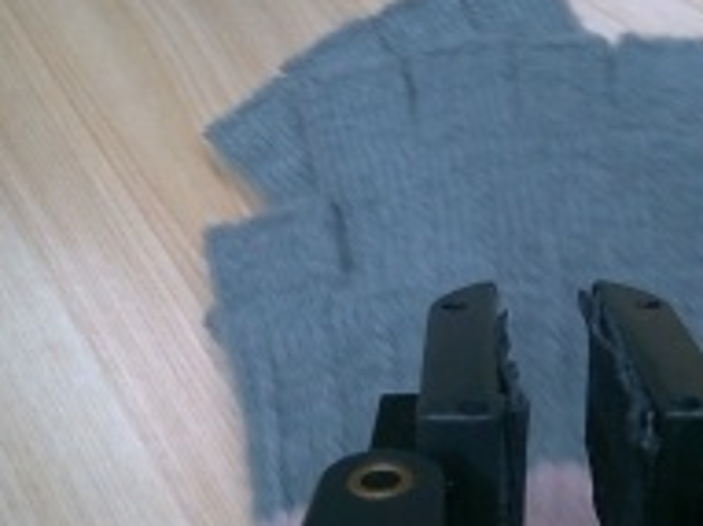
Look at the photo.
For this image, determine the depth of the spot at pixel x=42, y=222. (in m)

0.207 m.

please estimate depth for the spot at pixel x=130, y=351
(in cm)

19.0 cm.

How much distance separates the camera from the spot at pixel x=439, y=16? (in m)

0.196 m.

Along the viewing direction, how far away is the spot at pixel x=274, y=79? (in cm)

20.1 cm.

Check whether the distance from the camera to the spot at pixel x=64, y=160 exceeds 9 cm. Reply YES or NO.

YES.

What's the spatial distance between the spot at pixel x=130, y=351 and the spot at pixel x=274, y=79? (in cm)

7.3 cm.

